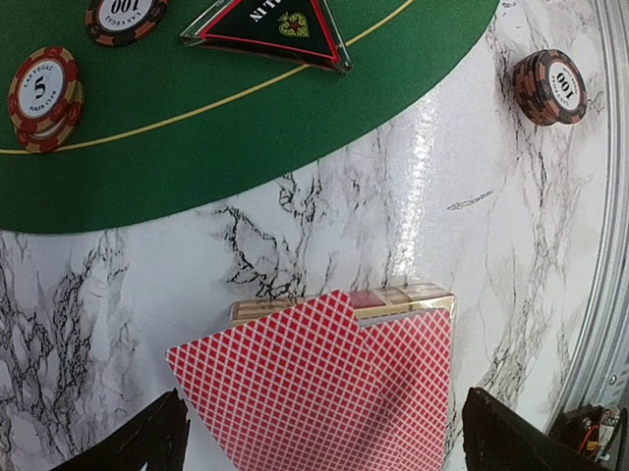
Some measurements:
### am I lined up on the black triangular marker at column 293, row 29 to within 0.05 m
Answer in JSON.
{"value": false}

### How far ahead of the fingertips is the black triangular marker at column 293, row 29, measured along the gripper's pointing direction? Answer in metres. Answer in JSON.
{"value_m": 0.078}

